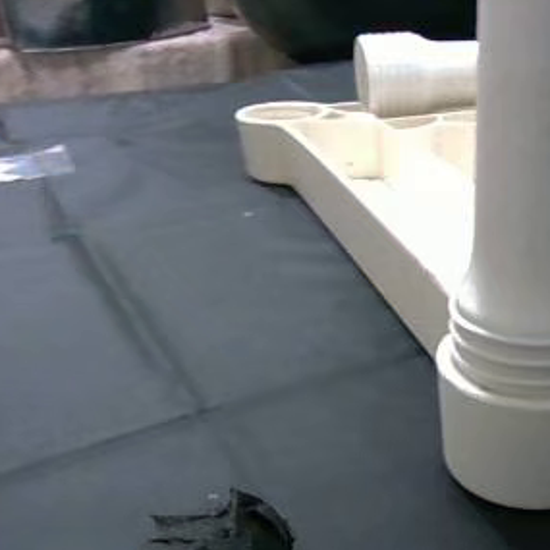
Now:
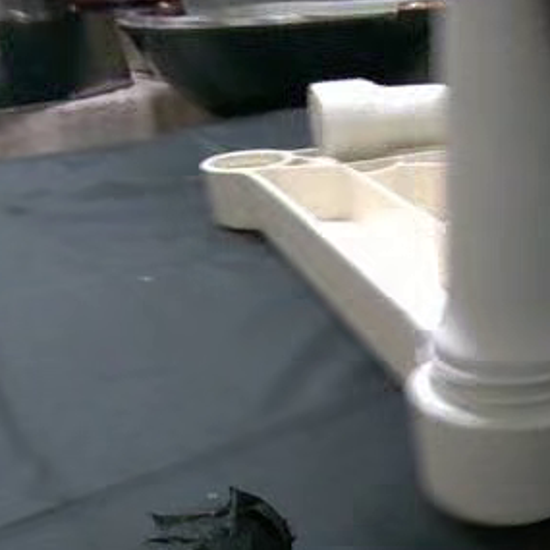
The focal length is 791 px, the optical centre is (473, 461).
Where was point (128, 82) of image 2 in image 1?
[206, 24]
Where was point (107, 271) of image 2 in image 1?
[211, 201]
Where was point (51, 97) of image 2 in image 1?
[133, 36]
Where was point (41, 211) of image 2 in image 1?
[140, 143]
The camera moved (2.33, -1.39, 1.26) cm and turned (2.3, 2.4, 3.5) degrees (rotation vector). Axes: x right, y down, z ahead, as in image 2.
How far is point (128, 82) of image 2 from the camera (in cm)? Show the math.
In image 1: (206, 24)
Lens distortion: too large to triangulate
Depth by eye ≈ 97.7 cm
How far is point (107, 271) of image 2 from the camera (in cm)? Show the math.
In image 1: (211, 201)
Lens distortion: small
With the camera's turn undone = (211, 201) rotated by (-2.3, -2.4, -3.5) degrees = (163, 250)
Parallax in x = 163 - 107 = 56 px
Pixels from centre = 163 - 473 = -310 px
Depth = (focal length × move right - pixels from centre × move ahead) / parallax = (791 × 2.33 - (-310) × 1.26) / 56 = (1843.03 - (-390.6)) / 56 = 2233.63 / 56 = 39.9 cm
